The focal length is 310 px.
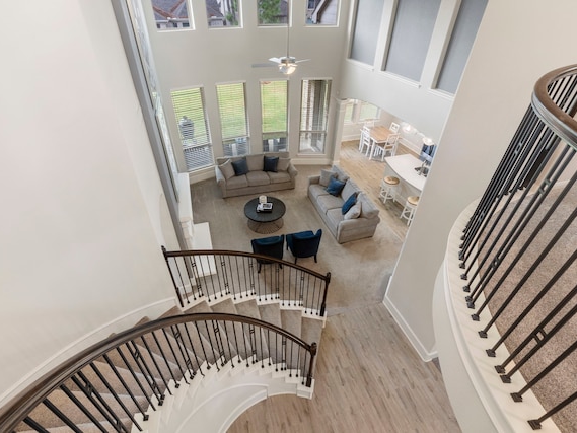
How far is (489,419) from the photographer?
1.46 m

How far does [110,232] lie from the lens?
301 centimetres

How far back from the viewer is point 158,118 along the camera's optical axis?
5087mm

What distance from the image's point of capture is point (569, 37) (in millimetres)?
2457

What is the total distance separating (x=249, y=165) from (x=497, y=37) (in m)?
6.45

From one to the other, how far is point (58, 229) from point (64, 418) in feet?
5.30

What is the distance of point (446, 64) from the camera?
554 centimetres

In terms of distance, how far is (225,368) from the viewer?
3.56 metres

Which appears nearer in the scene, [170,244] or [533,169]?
[533,169]

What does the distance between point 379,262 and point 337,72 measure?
5254mm

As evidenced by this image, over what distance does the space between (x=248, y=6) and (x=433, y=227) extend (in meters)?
6.47

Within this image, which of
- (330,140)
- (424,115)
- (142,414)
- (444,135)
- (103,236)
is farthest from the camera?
(330,140)

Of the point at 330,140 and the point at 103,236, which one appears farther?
the point at 330,140

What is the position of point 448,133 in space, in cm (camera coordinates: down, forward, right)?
(-92, 353, 177)

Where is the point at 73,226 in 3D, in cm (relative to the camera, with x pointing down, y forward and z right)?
(9, 264, -185)

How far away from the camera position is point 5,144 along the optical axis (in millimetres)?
1984

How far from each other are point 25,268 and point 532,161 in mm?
3342

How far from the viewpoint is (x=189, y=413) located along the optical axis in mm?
3097

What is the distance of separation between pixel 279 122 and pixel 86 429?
27.2 ft

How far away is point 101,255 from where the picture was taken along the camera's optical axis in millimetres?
3001

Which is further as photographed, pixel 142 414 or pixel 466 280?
pixel 142 414

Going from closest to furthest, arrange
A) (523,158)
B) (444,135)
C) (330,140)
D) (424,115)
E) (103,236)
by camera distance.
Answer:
(523,158) < (103,236) < (444,135) < (424,115) < (330,140)

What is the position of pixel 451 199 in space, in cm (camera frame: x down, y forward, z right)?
(-20, 371, 189)
